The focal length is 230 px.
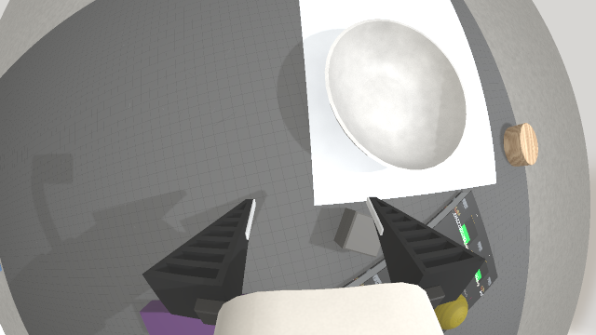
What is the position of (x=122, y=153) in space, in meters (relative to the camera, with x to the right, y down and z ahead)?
(-0.184, -0.015, 0.197)

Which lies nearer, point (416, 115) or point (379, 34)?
point (379, 34)

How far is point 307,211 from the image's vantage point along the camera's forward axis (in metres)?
0.21

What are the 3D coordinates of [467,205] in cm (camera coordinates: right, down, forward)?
(18.6, 4.2, 20.9)

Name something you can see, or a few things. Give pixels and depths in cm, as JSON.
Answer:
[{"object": "bowl", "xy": [397, 95], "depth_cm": 22.3}, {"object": "cylinder", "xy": [521, 145], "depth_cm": 20.9}, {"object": "cube", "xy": [358, 234], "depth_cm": 18.0}, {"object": "ball", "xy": [452, 313], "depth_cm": 16.0}]

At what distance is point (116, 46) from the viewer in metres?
0.20

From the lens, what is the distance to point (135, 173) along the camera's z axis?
0.20 meters

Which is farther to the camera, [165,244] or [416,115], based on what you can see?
[416,115]

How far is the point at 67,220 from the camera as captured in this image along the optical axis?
18.2 cm

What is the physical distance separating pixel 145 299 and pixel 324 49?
0.33m

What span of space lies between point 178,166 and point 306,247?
0.471 ft

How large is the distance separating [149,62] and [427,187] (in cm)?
33.5

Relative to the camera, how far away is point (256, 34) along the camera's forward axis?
0.22 m

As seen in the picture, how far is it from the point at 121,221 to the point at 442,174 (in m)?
0.35

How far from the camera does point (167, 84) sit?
207 mm

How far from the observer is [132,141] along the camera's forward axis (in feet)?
0.65

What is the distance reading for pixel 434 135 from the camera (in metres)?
0.21
